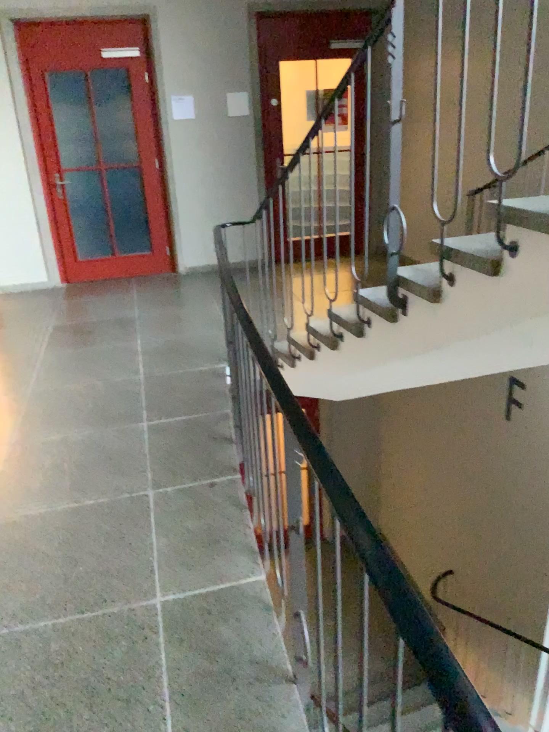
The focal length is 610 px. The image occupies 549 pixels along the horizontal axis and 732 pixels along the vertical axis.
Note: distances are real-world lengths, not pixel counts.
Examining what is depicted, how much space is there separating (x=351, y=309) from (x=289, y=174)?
82cm

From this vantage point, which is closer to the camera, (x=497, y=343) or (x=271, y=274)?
(x=497, y=343)

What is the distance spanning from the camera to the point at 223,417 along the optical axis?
11.2 ft

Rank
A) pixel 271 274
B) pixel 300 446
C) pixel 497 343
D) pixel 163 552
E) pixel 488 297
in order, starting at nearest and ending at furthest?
pixel 300 446 < pixel 488 297 < pixel 497 343 < pixel 163 552 < pixel 271 274

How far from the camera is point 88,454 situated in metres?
3.07

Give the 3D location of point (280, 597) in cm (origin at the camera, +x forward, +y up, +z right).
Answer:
(199, -78, 2)

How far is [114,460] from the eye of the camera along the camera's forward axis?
3.01 meters

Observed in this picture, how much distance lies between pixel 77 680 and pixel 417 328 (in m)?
1.66

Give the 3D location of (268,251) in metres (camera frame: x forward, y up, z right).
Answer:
(3.55, 0.62, -0.03)

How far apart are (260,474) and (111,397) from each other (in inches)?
69.6

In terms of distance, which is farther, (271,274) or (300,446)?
(271,274)

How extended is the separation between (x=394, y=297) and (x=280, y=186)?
3.83 feet

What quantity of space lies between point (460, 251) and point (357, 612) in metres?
1.16

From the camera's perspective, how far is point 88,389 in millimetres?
3824

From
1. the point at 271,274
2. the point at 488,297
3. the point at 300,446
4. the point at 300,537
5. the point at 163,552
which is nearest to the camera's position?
the point at 300,446

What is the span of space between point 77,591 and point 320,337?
1.73 meters

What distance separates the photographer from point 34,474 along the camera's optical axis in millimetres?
2918

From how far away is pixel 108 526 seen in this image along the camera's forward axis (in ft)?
8.25

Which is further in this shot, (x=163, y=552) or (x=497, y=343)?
(x=163, y=552)

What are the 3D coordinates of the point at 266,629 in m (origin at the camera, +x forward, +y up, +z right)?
(1.97, -0.88, -0.02)

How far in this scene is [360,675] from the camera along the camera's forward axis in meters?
1.36

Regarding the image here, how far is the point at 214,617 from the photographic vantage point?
79.6 inches

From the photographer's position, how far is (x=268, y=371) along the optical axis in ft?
6.71
